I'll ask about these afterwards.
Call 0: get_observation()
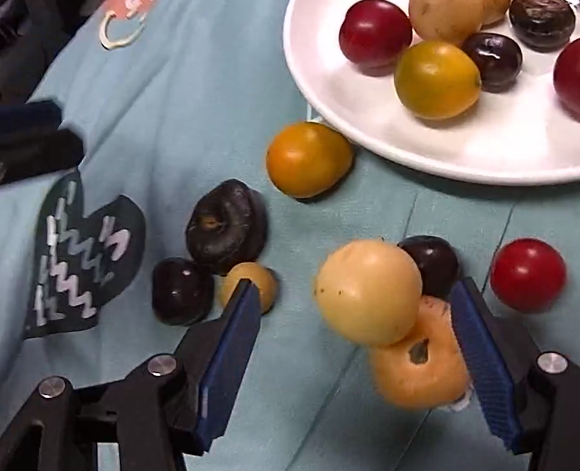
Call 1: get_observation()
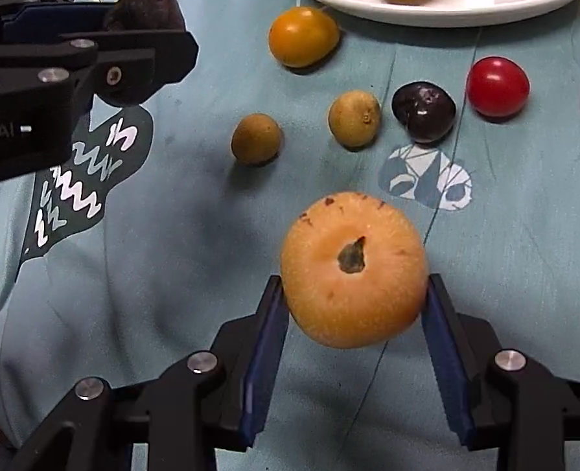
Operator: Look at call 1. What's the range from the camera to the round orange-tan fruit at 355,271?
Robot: 106 millimetres
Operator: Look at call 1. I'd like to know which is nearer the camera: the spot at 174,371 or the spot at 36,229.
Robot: the spot at 174,371
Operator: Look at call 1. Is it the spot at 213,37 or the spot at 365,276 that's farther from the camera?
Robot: the spot at 213,37
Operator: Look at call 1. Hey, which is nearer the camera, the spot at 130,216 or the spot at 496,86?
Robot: the spot at 496,86
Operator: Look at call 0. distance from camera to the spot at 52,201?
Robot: 289 millimetres
